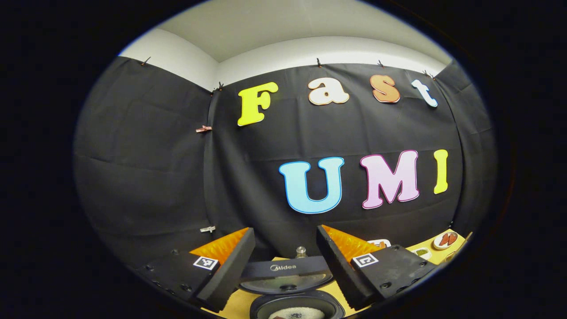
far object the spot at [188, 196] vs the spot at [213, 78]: the spot at [213, 78]
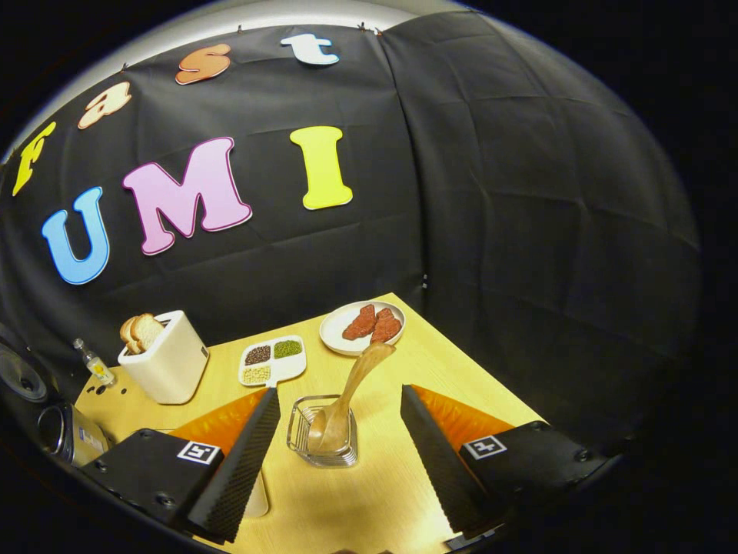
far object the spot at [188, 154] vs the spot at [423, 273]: the spot at [423, 273]
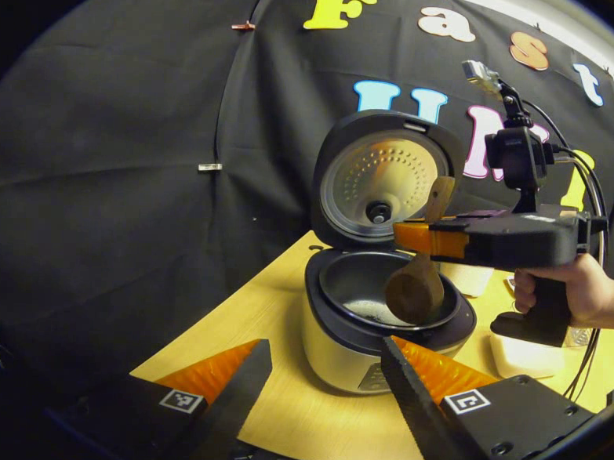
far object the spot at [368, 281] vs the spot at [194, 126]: the spot at [194, 126]
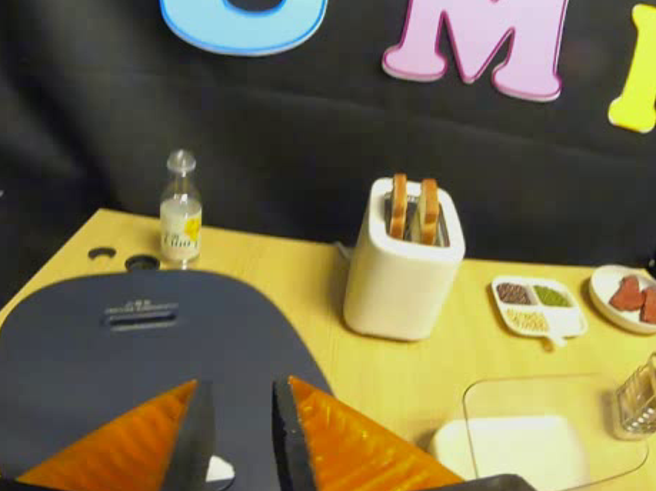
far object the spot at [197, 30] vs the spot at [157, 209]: the spot at [157, 209]
